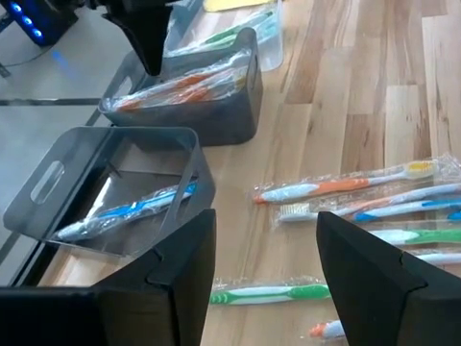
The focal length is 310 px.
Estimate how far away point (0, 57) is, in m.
3.289
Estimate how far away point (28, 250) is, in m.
0.399
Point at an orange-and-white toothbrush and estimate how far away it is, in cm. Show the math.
Position in the image: (417, 169)
Edges: (254, 200), (436, 166)
Apparent size = √((436 − 254)² + (200 − 166)²) = 185 px
Physical size ≈ 18.5 cm
Distance from the camera = focal length × physical size / apparent size = 310 × 18.5 / 185 = 31.0 cm
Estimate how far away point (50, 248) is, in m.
0.376
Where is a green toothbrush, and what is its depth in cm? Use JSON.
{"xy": [263, 294], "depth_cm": 27.7}
